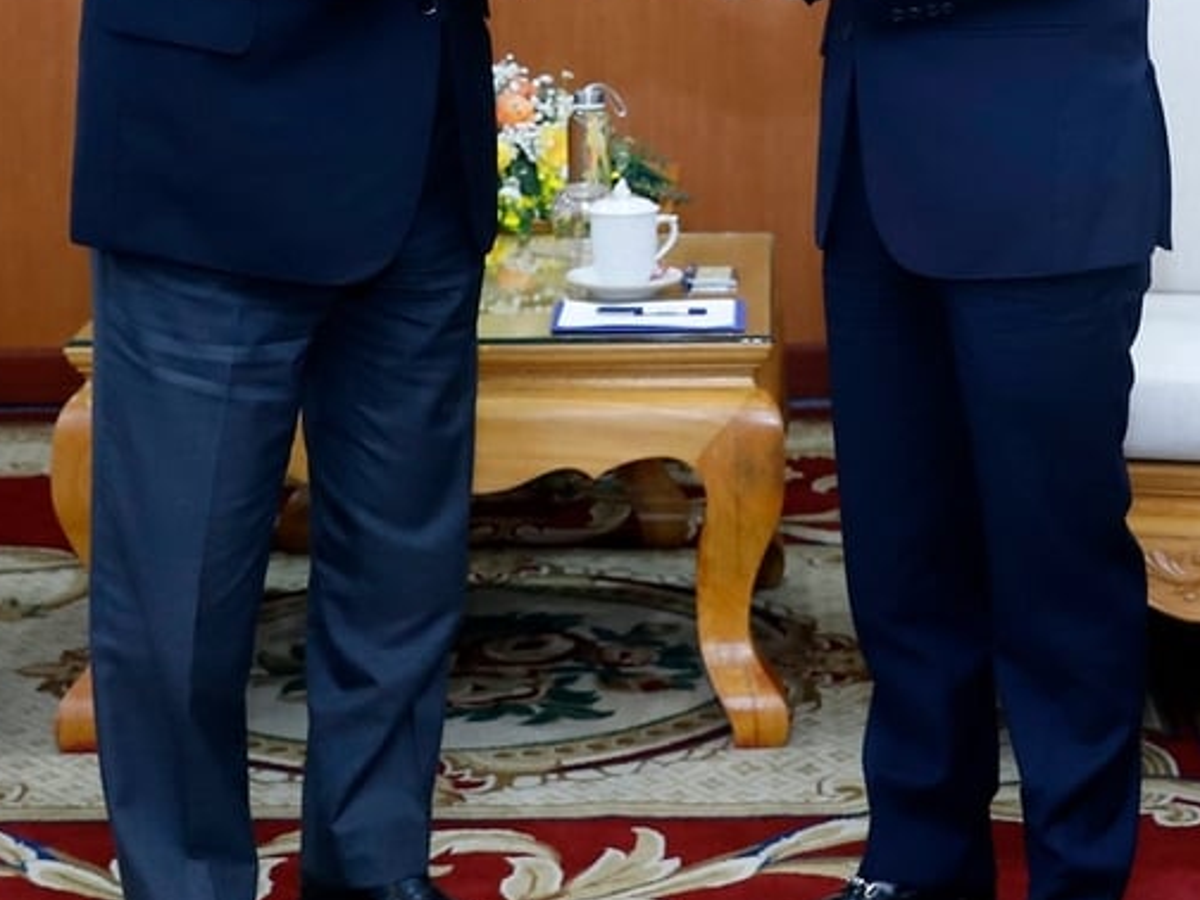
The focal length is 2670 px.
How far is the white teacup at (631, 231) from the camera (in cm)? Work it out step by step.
Opposite edges: (627, 183), (602, 290)
Actual span ≈ 13.5 cm
Span in the image = √((627 - 602)² + (290 - 183)²) = 110 px
Depth = focal length · actual span / span in the image = 2670 · 13.5 / 110 = 327.7 cm
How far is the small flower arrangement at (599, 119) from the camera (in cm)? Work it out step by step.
Opposite edges: (498, 194), (686, 194)
Actual span ≈ 25.7 cm
Span in the image = 686 - 498 = 188 px
Depth = focal length · actual span / span in the image = 2670 · 25.7 / 188 = 365.0 cm
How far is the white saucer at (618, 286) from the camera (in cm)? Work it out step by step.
Opposite edges: (565, 283), (682, 285)
Actual span ≈ 14.4 cm
Span in the image = √((682 - 565)² + (285 - 283)²) = 117 px
Depth = focal length · actual span / span in the image = 2670 · 14.4 / 117 = 328.6 cm
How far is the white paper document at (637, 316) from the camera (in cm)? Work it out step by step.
Opposite edges: (552, 317), (746, 316)
Actual span ≈ 22.9 cm
Span in the image = √((746 - 552)² + (317 - 316)²) = 194 px
Depth = focal length · actual span / span in the image = 2670 · 22.9 / 194 = 315.2 cm
